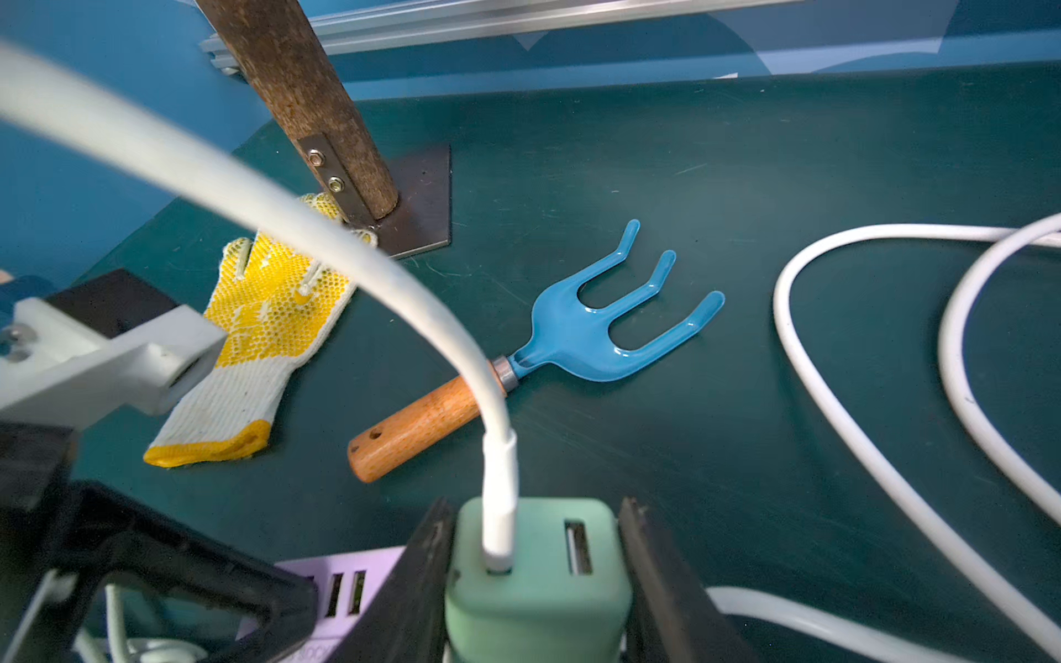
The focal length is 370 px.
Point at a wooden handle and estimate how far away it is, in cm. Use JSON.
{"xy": [447, 408], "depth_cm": 19.2}
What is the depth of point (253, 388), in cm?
24.0
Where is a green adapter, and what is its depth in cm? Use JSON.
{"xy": [550, 611], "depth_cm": 6.8}
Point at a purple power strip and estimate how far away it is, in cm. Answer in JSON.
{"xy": [348, 576], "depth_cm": 14.5}
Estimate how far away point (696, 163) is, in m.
0.294
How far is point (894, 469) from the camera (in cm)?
14.2
